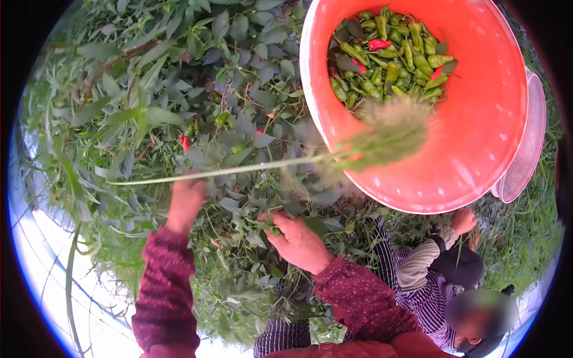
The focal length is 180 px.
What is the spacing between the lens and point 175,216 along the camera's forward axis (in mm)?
254

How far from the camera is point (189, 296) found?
0.806 ft

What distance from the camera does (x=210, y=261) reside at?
58.0 cm

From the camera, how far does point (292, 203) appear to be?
0.283 metres

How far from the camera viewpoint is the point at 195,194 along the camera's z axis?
11.03 inches

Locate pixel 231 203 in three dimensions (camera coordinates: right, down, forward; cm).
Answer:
(-11.7, 4.7, 36.3)

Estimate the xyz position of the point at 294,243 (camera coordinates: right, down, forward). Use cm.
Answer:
(0.8, 9.5, 26.6)

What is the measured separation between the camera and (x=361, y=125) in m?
0.333

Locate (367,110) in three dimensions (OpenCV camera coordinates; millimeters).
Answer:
(159, -142, 330)

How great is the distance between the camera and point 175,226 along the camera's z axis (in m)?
0.248

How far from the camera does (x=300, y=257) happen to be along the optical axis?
26.2 centimetres

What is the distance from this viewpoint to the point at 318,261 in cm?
25.8

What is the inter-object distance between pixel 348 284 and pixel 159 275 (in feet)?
0.959
